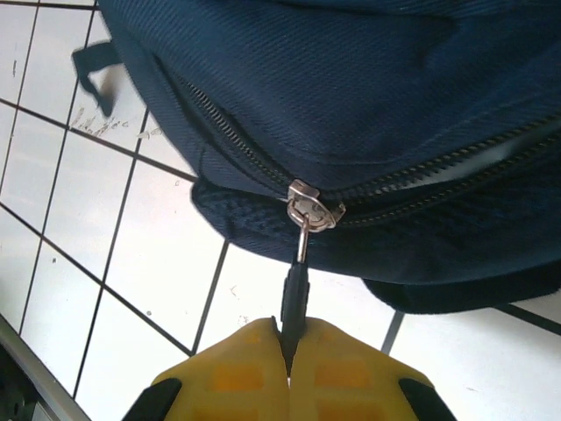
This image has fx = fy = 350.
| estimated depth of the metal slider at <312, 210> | 88 mm. |
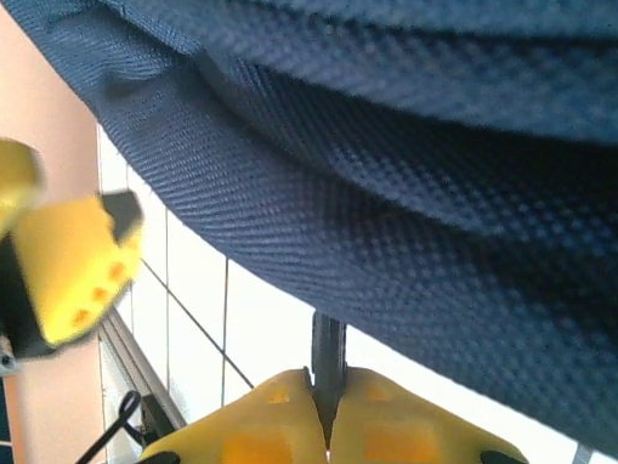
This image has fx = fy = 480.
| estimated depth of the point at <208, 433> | 69 mm. |
